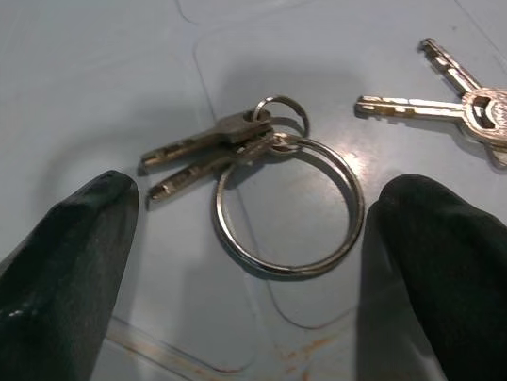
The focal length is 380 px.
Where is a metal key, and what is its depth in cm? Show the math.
Position in the image: (235, 128)
Edge pixels: (141, 160), (271, 117)
Span in pixels = √((271 − 141)² + (160 − 117)²) = 137 px
Actual span ≈ 3.9 cm
Distance from the camera = focal length × actual span / span in pixels = 380 × 3.9 / 137 = 10.8 cm
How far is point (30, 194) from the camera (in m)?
0.110
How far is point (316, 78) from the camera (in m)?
0.124
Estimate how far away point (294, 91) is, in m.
0.123
